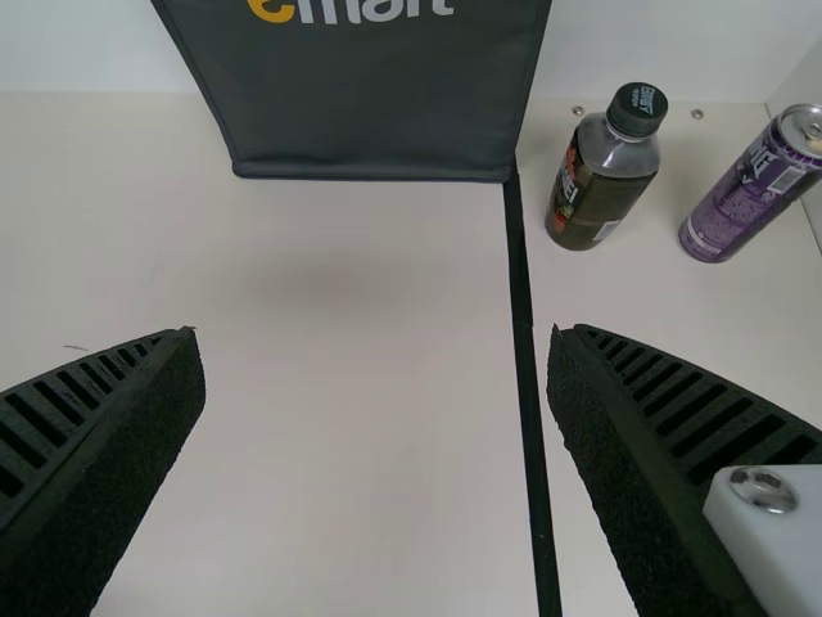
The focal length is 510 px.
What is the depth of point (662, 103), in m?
0.371
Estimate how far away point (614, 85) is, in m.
0.595
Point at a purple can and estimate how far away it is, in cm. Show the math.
Location: (752, 187)
Edge pixels: (736, 161), (785, 210)
Size in the image = √((785 - 736)² + (210 - 161)²) = 69 px
Real size ≈ 5.7 cm
Depth = focal length · real size / size in the image = 510 · 5.7 / 69 = 42.1 cm
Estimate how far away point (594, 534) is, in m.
0.399
